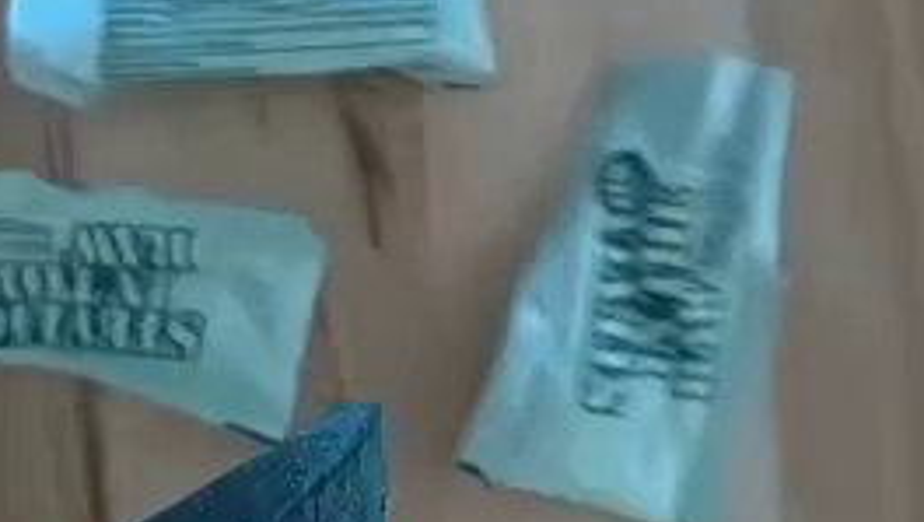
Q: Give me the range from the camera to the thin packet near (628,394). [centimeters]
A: roughly 14.8 cm
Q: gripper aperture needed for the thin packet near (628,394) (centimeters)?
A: roughly 3.2 cm
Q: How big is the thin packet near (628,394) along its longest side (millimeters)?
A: roughly 61 mm
